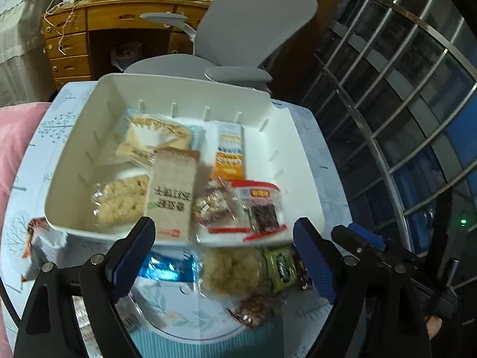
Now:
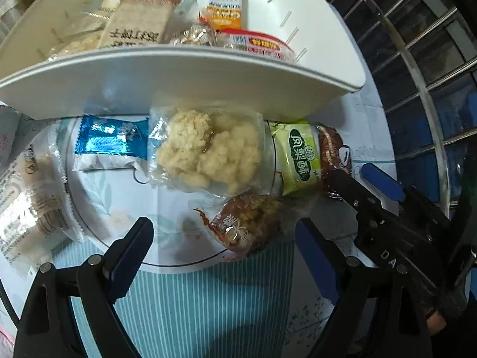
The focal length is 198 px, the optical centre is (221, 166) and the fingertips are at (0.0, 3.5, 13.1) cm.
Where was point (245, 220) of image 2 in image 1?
[254, 311]
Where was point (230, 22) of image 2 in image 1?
[235, 171]
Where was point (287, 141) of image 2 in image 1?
[274, 260]
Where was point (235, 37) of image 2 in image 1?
[240, 190]
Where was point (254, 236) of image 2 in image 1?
[260, 319]
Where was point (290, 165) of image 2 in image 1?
[276, 277]
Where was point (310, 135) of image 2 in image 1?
[288, 254]
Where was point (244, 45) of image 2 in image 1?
[247, 198]
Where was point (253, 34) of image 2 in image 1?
[252, 184]
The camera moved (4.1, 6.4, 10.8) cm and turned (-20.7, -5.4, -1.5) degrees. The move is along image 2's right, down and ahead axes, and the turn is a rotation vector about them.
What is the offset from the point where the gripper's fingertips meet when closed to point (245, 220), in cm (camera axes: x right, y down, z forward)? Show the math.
In image 1: (254, 311)
Lens distortion: too large to triangulate
Depth by eye: about 14.0 cm
Right of the camera = (x - centre x) * depth / focal length = (245 - 221) * 14.0 / 198 = 1.7 cm
Down from the camera = (y - centre y) * depth / focal length = (220 - 166) * 14.0 / 198 = 3.8 cm
From the fingertips = (right, down, depth) - fingertips = (1.7, 3.8, 14.0) - (0.0, 3.5, 13.1) = (1.7, 0.3, 0.9) cm
If I closed now, would that point be between the fingertips? maybe
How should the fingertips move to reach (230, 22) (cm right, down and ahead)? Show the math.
In image 1: (235, 171)
Lens distortion: too large to triangulate
Depth by eye: about 18.0 cm
Right of the camera: about 1.0 cm
Down from the camera: about -16.3 cm
From the fingertips = (right, down, depth) - fingertips = (1.0, -16.3, 18.0) - (0.0, 3.5, 13.1) = (1.0, -19.8, 4.9) cm
If I closed now, would that point be between the fingertips? no
